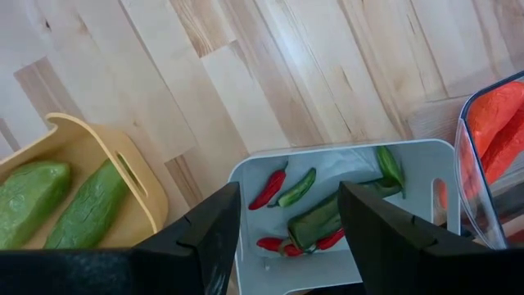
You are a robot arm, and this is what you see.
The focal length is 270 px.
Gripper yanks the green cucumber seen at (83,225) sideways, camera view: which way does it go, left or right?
right
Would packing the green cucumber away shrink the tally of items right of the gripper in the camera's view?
no
